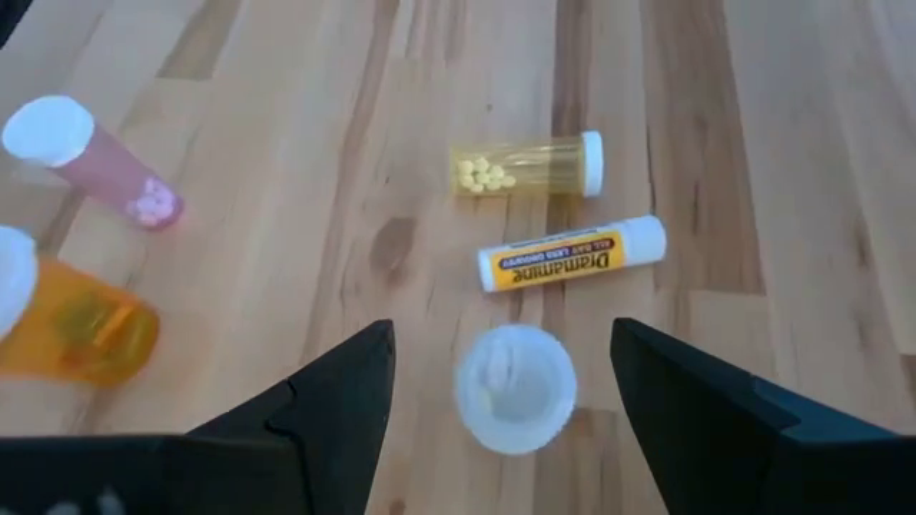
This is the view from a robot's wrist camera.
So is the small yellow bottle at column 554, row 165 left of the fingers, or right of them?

Right.

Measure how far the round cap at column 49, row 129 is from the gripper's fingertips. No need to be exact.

18 centimeters.

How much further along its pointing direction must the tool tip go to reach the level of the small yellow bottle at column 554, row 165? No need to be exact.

11 centimeters.

